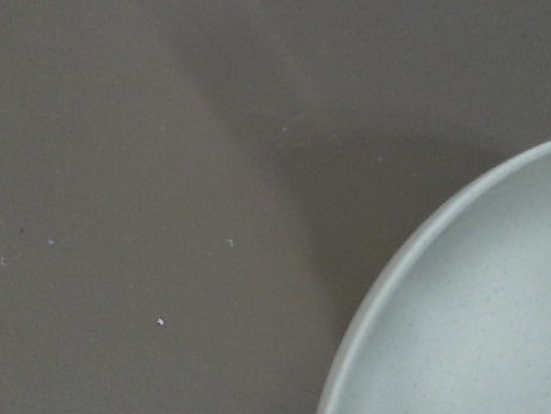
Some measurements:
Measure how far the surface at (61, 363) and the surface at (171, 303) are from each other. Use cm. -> Somewhere around 4.4 cm.
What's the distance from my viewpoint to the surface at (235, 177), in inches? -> Depth: 8.0 in.
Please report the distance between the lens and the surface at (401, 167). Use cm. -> 21.1 cm or so.
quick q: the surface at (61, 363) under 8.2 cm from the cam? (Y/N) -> N
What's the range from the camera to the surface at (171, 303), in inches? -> It's 8.0 in away.
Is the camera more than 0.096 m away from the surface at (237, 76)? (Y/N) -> Y
